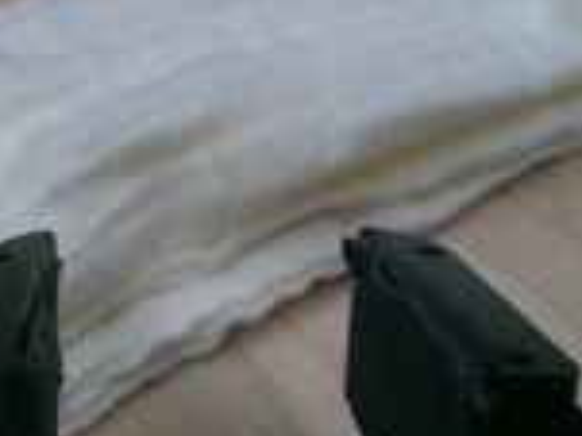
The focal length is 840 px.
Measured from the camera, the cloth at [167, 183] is 5 inches away.
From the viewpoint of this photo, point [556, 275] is 6 inches away.
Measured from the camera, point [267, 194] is 5 inches away.
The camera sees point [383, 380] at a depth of 4 inches.
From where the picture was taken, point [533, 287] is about 5 inches away.
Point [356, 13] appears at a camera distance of 6 inches.
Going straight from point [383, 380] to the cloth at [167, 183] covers 2 inches.
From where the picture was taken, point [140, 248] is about 5 inches away.
